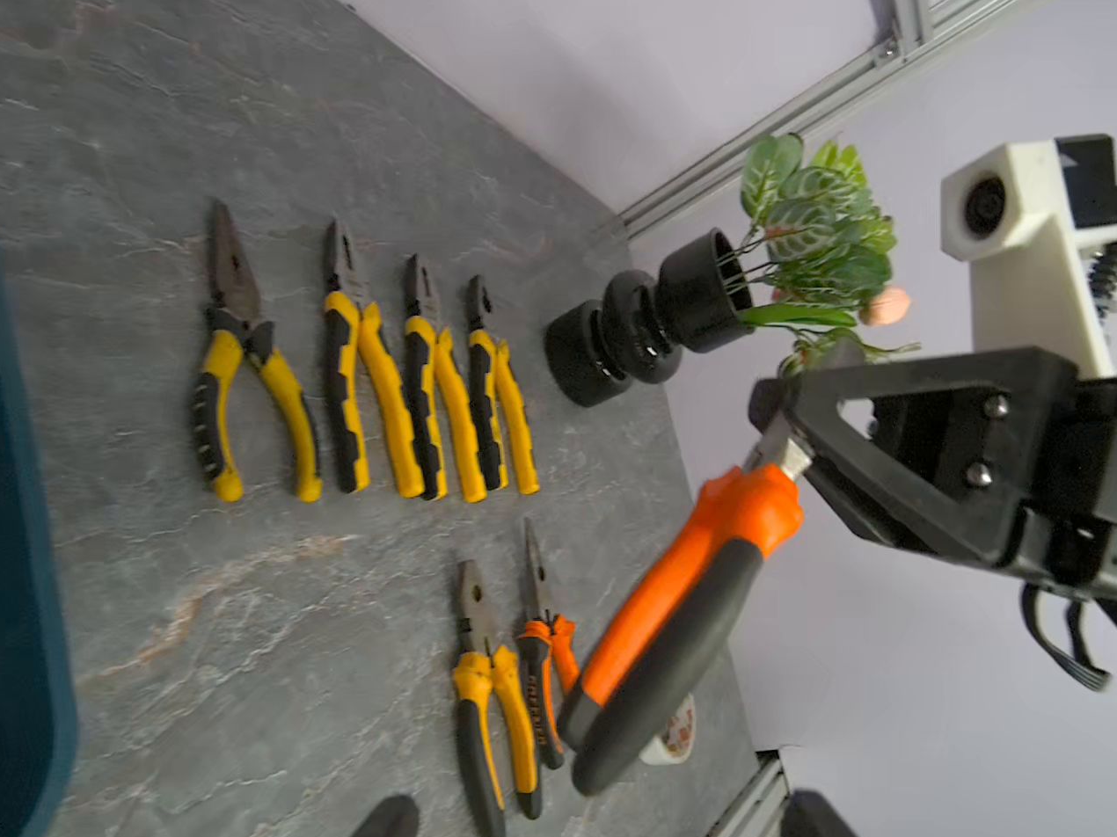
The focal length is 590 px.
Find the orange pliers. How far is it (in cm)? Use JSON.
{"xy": [667, 636], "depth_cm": 16.8}
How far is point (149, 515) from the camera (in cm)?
26.7
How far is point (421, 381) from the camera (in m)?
0.409
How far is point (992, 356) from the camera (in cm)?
17.1
